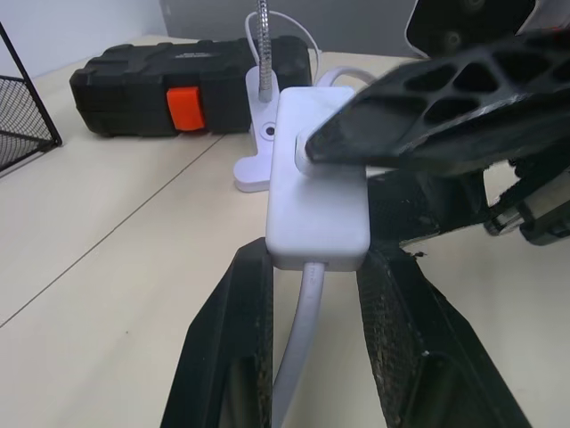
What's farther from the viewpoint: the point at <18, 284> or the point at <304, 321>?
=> The point at <18, 284>
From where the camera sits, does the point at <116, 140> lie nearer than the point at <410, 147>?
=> No
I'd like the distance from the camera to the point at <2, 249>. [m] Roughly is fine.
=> 0.25 meters
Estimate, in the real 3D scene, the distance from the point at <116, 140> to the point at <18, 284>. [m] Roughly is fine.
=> 0.19 meters
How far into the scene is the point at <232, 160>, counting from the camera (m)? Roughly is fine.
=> 0.33 meters
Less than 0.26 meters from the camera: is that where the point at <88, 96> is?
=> No
